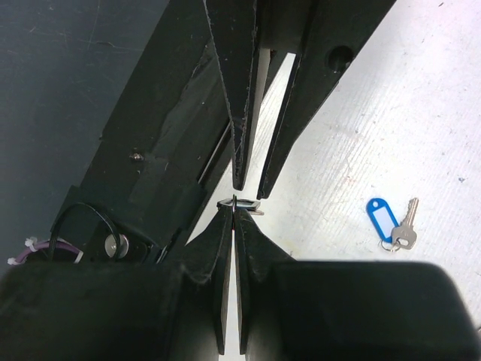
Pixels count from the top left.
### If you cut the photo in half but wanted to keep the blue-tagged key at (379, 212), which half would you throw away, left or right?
left

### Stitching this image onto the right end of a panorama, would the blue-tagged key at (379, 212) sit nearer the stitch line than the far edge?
no

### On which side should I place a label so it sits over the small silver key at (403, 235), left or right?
right

